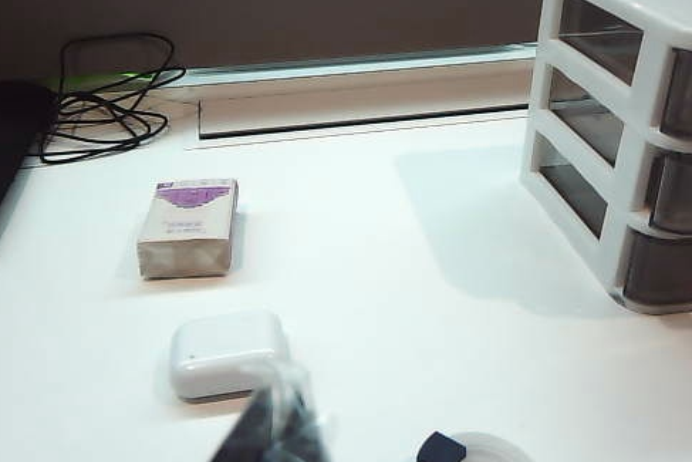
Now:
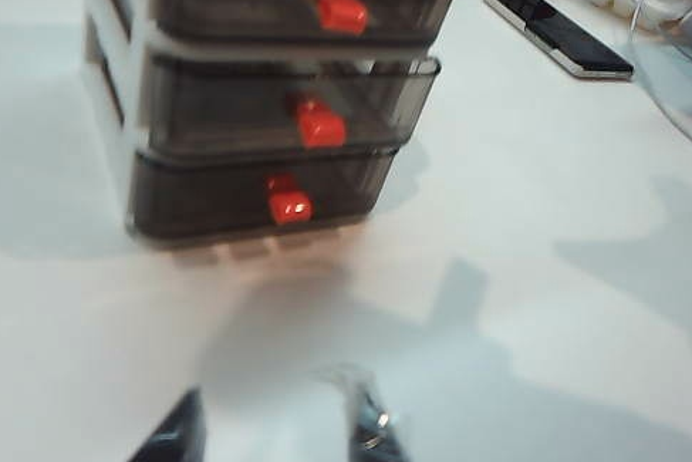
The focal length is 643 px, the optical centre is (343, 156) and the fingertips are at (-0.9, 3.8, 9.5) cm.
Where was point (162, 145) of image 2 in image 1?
[663, 223]
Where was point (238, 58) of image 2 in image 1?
out of view
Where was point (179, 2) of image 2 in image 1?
[679, 110]
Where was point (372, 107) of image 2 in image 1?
out of view
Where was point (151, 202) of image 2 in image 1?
[639, 274]
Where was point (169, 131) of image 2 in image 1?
[668, 212]
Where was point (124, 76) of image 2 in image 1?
[609, 173]
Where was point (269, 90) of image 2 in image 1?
out of view
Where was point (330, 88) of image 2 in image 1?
out of view
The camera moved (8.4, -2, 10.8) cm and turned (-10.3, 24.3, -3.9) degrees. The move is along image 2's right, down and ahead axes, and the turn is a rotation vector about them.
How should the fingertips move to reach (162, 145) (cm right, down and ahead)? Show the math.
In image 1: (663, 223)
Lens distortion: small
With the camera's turn undone = (663, 223) rotated by (10.3, -24.3, 3.9) degrees = (365, 115)
Parallax in x = 365 - 162 = 203 px
Pixels from centre = 365 - 343 = 22 px
Depth = (focal length × move right - pixels from centre × move ahead) / parallax = (643 × 8.4 - 22 × 10.8) / 203 = (5401.2 - 237.6) / 203 = 5163.6 / 203 = 25.4 cm
Right of the camera = (x - centre x) × depth / focal length = (162 - 343) × 25.4 / 643 = -7.1 cm
Down from the camera = (y - centre y) × depth / focal length = (145 - 156) × 25.4 / 643 = -0.4 cm
From the fingertips = (right, down, depth) - fingertips = (-7.1, -0.4, 25.4) - (-0.9, 3.8, 9.5) = (-6.2, -4.2, 15.9) cm
Between the fingers? no
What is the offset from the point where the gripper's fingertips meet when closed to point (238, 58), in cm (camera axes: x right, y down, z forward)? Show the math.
In image 1: out of view, so can't triangulate
Depth by eye ≈ 25.2 cm
Right of the camera = (x - centre x) × depth / focal length = (238 - 343) × 25.2 / 643 = -4.1 cm
Down from the camera = (y - centre y) × depth / focal length = (58 - 156) × 25.2 / 643 = -3.8 cm
From the fingertips = (right, down, depth) - fingertips = (-4.1, -3.8, 25.2) - (-0.9, 3.8, 9.5) = (-3.2, -7.6, 15.7) cm
Between the fingers? no
